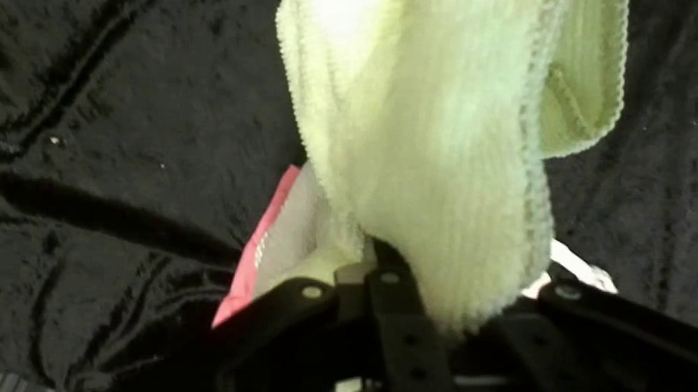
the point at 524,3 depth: 4.8 in
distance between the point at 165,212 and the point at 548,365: 13.2 in
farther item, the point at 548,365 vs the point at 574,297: the point at 574,297
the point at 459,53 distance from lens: 5.0 in
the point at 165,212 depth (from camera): 15.3 in
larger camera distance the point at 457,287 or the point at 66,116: the point at 66,116
